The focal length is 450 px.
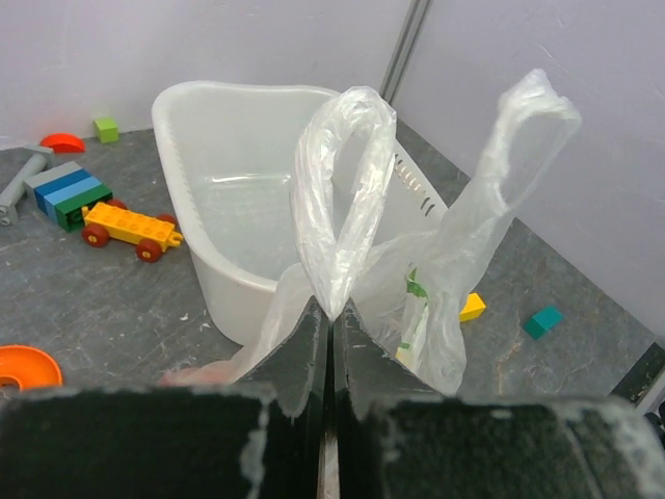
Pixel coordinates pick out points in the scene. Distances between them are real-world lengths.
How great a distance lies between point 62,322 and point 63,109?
326 millimetres

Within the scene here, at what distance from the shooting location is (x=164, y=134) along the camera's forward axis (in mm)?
470

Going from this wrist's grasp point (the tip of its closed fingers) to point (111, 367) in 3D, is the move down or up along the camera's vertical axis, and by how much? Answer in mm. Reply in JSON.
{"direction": "down", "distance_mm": 97}

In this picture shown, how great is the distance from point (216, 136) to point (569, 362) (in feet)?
1.862

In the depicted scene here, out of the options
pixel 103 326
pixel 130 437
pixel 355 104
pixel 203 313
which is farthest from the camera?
pixel 203 313

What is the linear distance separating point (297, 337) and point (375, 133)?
0.185 ft

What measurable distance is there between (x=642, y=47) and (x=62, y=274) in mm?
811

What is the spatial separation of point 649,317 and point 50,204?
2.898 ft

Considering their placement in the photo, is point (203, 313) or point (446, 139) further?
point (446, 139)

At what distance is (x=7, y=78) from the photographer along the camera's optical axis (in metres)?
0.556

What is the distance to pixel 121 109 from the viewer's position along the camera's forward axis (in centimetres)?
67.0

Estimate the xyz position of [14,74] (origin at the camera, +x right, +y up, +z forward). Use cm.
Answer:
(-39.3, 21.6, 55.7)

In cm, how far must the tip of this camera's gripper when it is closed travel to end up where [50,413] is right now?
11.9

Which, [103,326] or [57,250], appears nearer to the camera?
[103,326]

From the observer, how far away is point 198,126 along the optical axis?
584 millimetres

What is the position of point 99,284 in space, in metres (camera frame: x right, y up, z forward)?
(-0.259, -0.039, 0.501)

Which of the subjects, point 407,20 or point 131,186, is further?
point 407,20

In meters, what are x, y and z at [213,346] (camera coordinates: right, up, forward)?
(-0.128, -0.104, 0.484)

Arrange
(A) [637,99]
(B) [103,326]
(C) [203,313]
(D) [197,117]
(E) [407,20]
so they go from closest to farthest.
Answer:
(B) [103,326]
(C) [203,313]
(D) [197,117]
(A) [637,99]
(E) [407,20]

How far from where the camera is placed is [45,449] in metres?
0.031

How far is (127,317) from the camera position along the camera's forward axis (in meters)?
0.482

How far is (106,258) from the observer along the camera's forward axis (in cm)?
52.6

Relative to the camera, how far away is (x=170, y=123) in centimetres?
51.8

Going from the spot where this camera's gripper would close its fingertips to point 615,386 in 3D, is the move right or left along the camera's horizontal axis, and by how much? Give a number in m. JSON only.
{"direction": "right", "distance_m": 0.387}

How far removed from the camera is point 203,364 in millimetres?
467

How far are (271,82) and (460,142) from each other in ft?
1.278

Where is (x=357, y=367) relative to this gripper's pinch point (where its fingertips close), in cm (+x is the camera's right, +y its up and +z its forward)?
(0.5, -0.4, -6.0)
